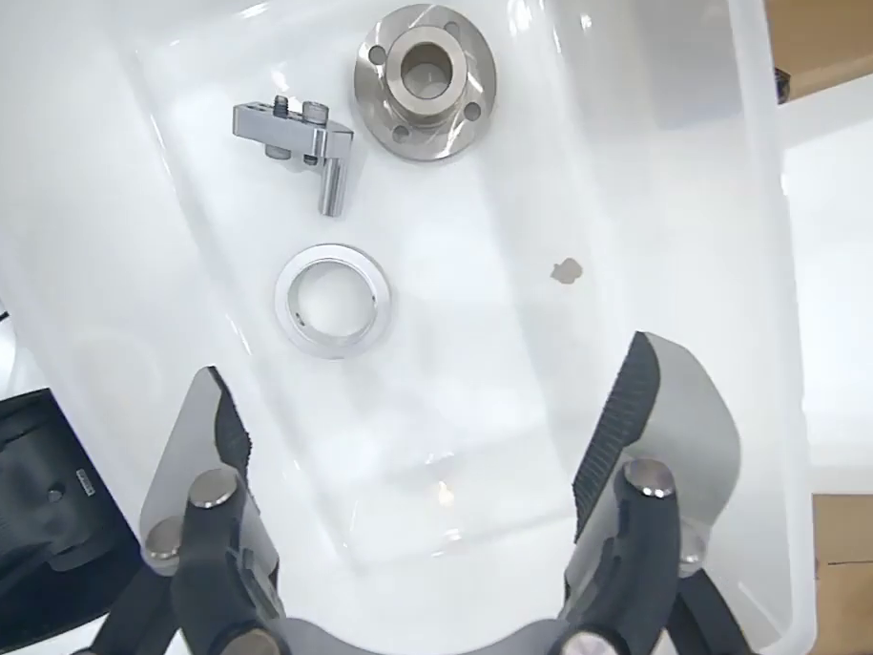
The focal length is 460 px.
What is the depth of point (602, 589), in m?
0.07
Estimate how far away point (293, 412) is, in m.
0.23
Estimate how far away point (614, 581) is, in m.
0.07
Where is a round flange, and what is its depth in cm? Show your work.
Pixel: (426, 68)
Edges: (425, 4), (425, 160)
Span in the image = 160 - 4 = 156 px
True span ~ 6.3 cm
Distance = focal length * true span / span in the image = 460 * 6.3 / 156 = 18.6 cm
